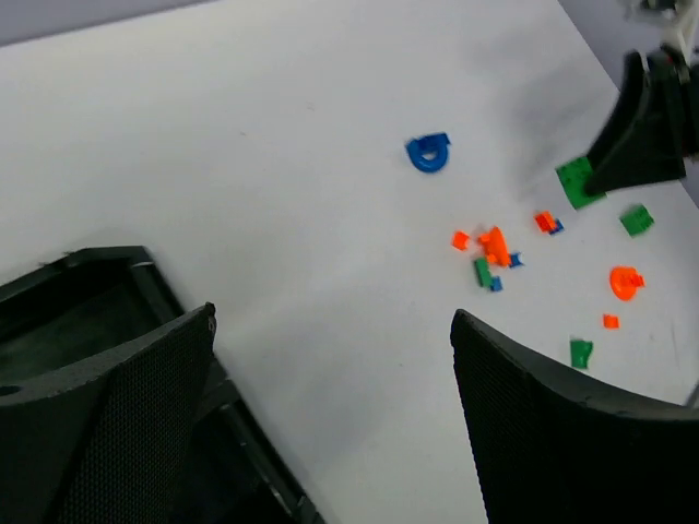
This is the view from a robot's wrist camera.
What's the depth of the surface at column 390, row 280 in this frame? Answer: Around 431 millimetres
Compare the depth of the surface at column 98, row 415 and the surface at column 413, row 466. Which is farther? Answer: The surface at column 413, row 466
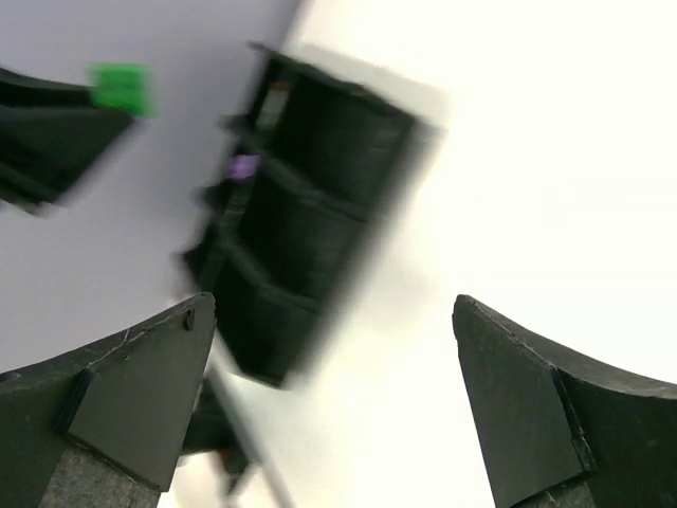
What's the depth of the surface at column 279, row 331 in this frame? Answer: Around 498 millimetres
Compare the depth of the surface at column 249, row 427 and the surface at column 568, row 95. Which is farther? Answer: The surface at column 249, row 427
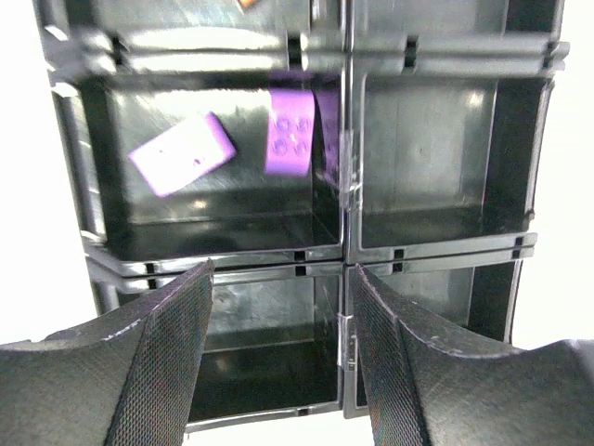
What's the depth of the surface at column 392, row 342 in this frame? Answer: Around 87 millimetres
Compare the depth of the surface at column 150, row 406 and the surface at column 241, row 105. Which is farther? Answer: The surface at column 241, row 105
